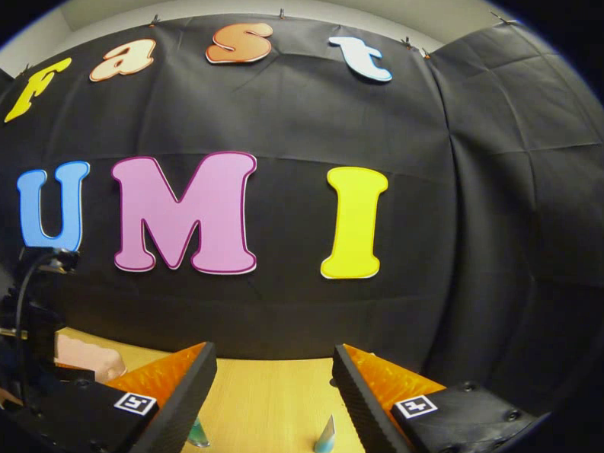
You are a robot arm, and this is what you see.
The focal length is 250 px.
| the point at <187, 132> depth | 51.2 centimeters |
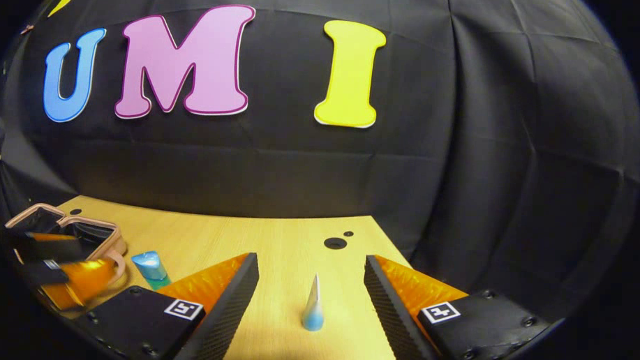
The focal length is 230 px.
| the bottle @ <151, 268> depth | 20.5 centimeters |
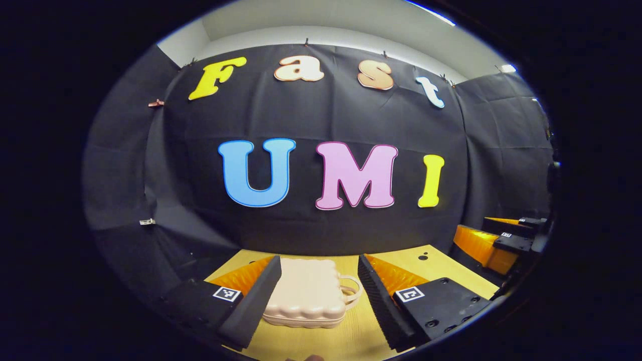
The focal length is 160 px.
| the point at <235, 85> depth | 57.9 centimeters |
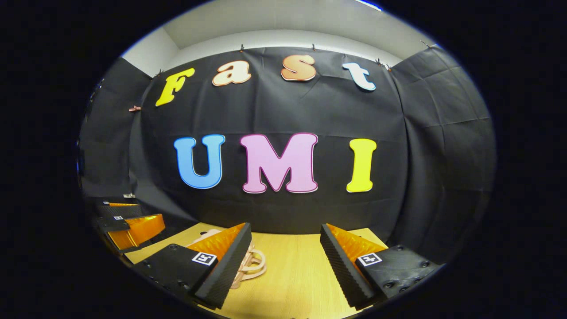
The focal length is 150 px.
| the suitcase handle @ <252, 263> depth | 46.1 centimeters |
